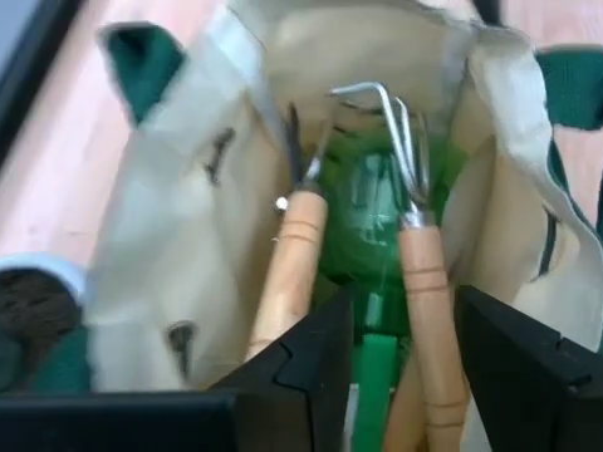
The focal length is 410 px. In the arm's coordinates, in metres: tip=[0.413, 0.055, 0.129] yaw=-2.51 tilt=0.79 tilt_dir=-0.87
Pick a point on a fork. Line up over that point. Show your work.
Fork: pixel (425, 280)
Where the gripper would land: (399, 328)
Gap right in the image ≈ 0.010 m
Gap up in the image ≈ 0.017 m
Image right, in the arm's axes = (cos(yaw), sin(yaw)) = (cos(-2.51), sin(-2.51)) = (-0.807, -0.590)
Image up, in the arm's axes = (-sin(yaw), cos(yaw)) = (0.590, -0.807)
Move = gap right × image right + gap up × image up = 0.010 × (-0.807, -0.590) + 0.017 × (0.590, -0.807) = (0.002, -0.020) m
New position = tip + move = (0.413, 0.055) + (0.002, -0.020) = (0.415, 0.035) m
Length of the move = √(0.002² + (-0.020)²) = 0.02010 m
Lined up before the move (within 0.02 m)? 0.02010 ≥ 0.02, so no
